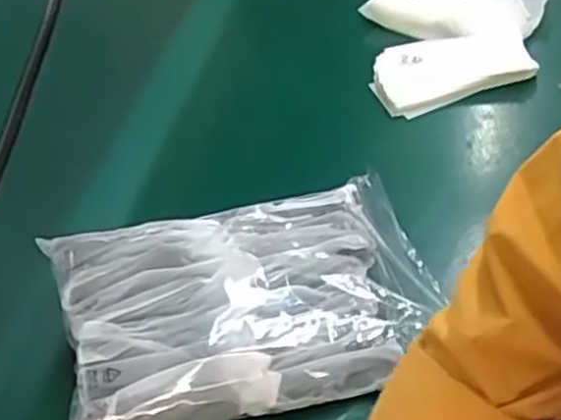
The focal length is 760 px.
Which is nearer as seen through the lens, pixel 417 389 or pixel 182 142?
pixel 417 389

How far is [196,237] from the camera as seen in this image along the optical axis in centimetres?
65.3

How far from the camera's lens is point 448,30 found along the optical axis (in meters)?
0.924

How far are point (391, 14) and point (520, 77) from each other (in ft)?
0.634

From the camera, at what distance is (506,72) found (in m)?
0.856

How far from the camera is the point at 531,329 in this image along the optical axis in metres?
0.371

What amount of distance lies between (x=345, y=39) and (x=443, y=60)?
0.328 meters

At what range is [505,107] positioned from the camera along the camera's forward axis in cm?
86.3

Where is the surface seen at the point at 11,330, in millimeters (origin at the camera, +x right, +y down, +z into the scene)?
(-256, 115, 734)

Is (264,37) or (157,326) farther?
(264,37)

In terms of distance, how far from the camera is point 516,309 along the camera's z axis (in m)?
0.370

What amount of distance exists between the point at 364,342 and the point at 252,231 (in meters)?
0.153

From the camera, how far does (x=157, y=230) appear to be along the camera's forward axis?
2.185 feet

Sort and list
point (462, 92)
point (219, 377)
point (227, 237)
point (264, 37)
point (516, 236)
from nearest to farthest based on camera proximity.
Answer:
point (516, 236)
point (219, 377)
point (227, 237)
point (462, 92)
point (264, 37)

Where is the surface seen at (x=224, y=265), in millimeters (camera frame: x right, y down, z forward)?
(-46, 46, 625)

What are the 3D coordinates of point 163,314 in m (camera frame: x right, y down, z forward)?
(-0.092, 0.082, 0.598)

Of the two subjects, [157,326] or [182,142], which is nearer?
[157,326]

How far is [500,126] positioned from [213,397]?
497 millimetres

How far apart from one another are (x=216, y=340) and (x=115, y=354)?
77 millimetres

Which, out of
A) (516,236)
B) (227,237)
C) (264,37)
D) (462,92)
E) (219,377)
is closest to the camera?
(516,236)

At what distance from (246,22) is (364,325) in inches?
23.15

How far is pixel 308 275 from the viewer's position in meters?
0.644

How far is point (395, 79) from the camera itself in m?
0.868
